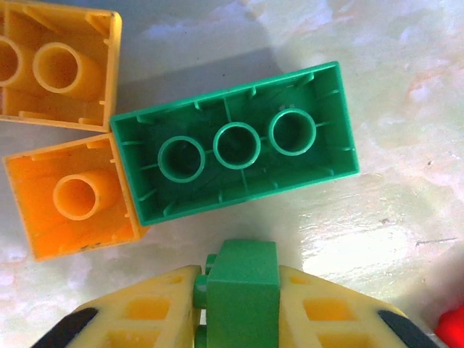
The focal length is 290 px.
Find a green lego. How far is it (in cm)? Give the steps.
Position in the image: (237, 291)
Opposite edges: (193, 293), (279, 293)
Apparent size = 279 - 193 = 86 px
Actual size ~ 2.3 cm
Distance from the camera = focal length * actual size / apparent size = 290 * 2.3 / 86 = 7.8 cm
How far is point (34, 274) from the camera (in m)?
0.106
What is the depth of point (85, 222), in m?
0.091
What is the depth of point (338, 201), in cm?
10.5
